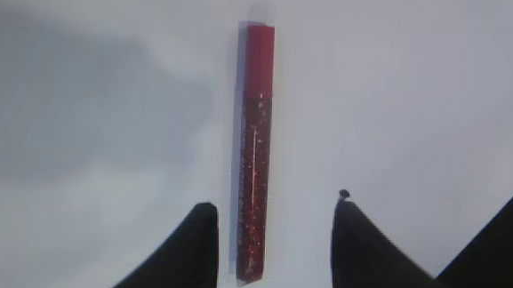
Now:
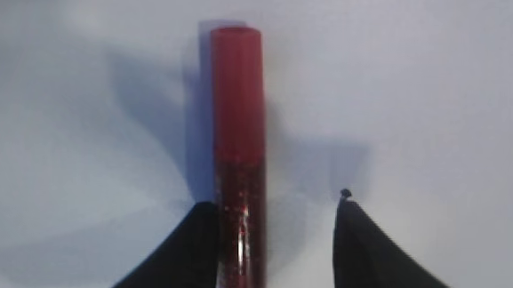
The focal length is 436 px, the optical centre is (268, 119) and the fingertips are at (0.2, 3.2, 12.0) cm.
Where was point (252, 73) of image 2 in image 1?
[269, 50]
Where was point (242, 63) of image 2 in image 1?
[264, 43]
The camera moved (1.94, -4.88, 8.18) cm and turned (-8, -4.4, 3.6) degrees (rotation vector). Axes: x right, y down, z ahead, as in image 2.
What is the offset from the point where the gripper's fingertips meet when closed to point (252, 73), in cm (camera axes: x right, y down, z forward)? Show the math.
Same point in image 1: (269, 50)
Lens distortion: small
Corrected for the turn = (269, 50) rotated by (8, 4.4, -3.6) degrees = (297, -16)
Shift in y = -16 - 73 = -89 px
Pixels from centre = -16 - 119 = -135 px
Depth = (focal length × move down - pixels from centre × move ahead) / shift = (436 × (-4.88) - (-135) × 8.18) / (-89) = (-2127.68 - (-1104.3)) / (-89) = -1023.38 / (-89) = 11.5 cm
Right of the camera = (x - centre x) × depth / focal length = (252 - 268) × 11.5 / 436 = -0.4 cm
Down from the camera = (y - centre y) × depth / focal length = (73 - 119) × 11.5 / 436 = -1.2 cm
Offset = (right, down, depth) - fingertips = (-0.4, -1.2, 11.5) - (0.2, 3.2, 12.0) = (-0.6, -4.4, -0.5) cm
Between the fingers? no
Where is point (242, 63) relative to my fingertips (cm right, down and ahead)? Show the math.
Same point in image 1: (264, 43)
Lens distortion: small
Corrected for the turn = (264, 43) rotated by (8, 4.4, -3.6) degrees = (291, -23)
Shift in y = -23 - 63 = -86 px
Pixels from centre = -23 - 119 = -142 px
Depth = (focal length × move down - pixels from centre × move ahead) / shift = (436 × (-4.88) - (-142) × 8.18) / (-86) = (-2127.68 - (-1161.56)) / (-86) = -966.12 / (-86) = 11.2 cm
Right of the camera = (x - centre x) × depth / focal length = (242 - 268) × 11.2 / 436 = -0.7 cm
Down from the camera = (y - centre y) × depth / focal length = (63 - 119) × 11.2 / 436 = -1.4 cm
Offset = (right, down, depth) - fingertips = (-0.7, -1.4, 11.2) - (0.2, 3.2, 12.0) = (-0.9, -4.6, -0.8) cm
Between the fingers? no
